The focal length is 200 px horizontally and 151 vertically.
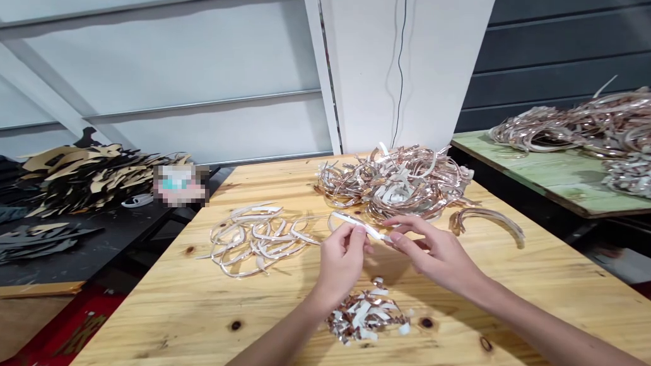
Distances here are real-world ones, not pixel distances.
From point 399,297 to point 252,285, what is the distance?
0.789 feet

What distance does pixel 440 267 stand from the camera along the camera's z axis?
218mm

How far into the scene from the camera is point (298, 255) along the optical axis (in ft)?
1.259

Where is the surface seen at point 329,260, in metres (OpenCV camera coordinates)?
(0.005, 0.136, 0.255)

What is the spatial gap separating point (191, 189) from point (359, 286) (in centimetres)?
59.8

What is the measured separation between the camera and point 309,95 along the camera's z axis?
0.714 metres

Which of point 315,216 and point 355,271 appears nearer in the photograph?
point 355,271

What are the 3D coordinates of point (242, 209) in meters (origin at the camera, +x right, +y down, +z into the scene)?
(-0.216, 0.095, 0.532)

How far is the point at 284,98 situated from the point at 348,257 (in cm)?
75.7

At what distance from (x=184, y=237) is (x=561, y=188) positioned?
2.934 ft

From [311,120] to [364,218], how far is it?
56.8 cm

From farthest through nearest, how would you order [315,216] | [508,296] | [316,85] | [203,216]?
[316,85] > [203,216] > [315,216] > [508,296]

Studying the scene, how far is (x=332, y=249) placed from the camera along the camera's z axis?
0.262 m

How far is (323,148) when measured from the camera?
2.739 feet

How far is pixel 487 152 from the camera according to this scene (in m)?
0.634

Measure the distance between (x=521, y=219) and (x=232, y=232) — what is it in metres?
0.633

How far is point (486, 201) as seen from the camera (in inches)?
17.92

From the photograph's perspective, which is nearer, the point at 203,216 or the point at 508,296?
the point at 508,296

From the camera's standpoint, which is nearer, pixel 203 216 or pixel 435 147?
pixel 203 216

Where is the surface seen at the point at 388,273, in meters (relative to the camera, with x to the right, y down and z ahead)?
(0.106, 0.202, 0.321)

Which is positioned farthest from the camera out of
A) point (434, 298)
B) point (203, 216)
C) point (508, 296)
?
point (203, 216)

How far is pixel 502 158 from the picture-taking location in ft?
1.905

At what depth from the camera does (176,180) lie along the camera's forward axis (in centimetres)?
65.0
